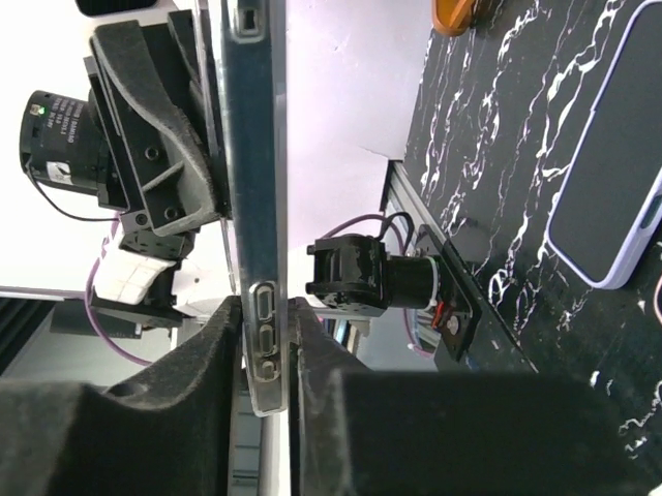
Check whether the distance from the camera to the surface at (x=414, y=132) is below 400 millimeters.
No.
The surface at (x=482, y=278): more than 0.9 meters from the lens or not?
No.
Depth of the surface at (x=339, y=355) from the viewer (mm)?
About 92 millimeters.
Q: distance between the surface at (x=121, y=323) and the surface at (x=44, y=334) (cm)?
About 340.3 centimeters.
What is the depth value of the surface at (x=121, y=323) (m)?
About 0.612 meters.
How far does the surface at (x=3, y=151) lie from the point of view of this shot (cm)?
About 70.2 centimeters.
